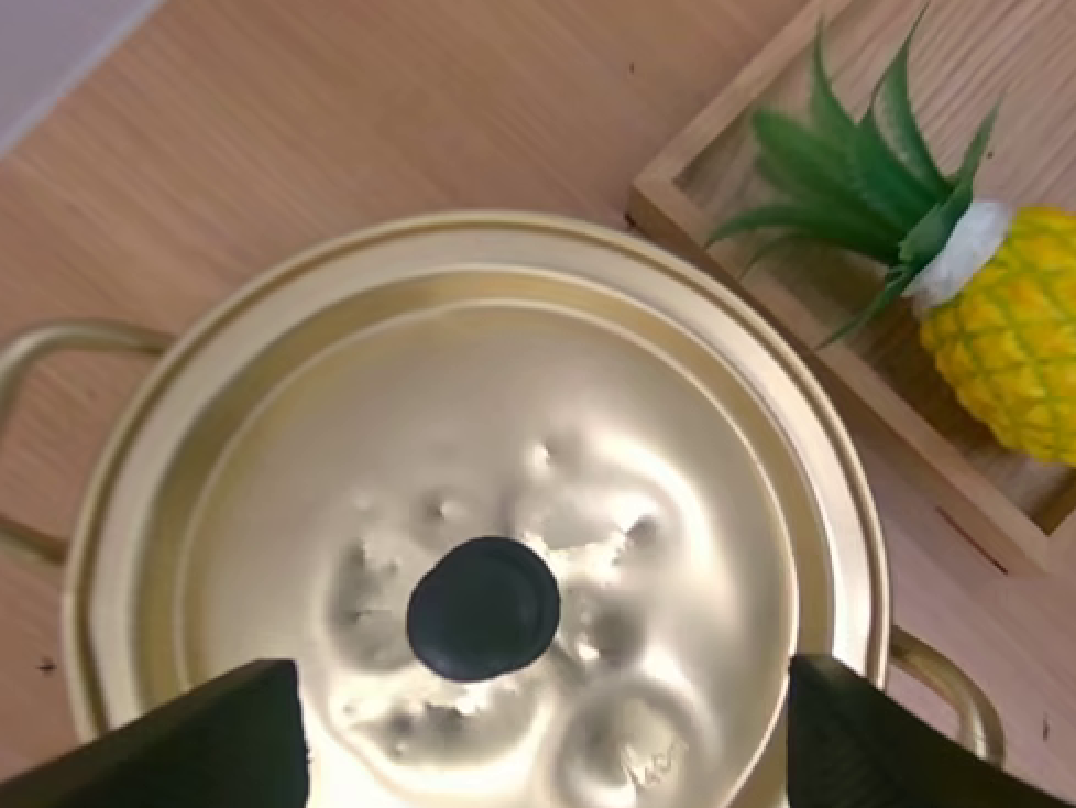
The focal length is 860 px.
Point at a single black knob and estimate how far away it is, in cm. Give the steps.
Location: (487, 610)
Edges: (465, 542), (499, 677)
Size in pixels = sqrt((499 - 465)**2 + (677 - 542)**2) = 139 px
Actual size ~ 2.6 cm
Depth = focal length * actual size / size in pixels = 860 * 2.6 / 139 = 16.1 cm
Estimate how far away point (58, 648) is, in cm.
24.5
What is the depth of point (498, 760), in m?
0.18
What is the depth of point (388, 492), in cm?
18.1
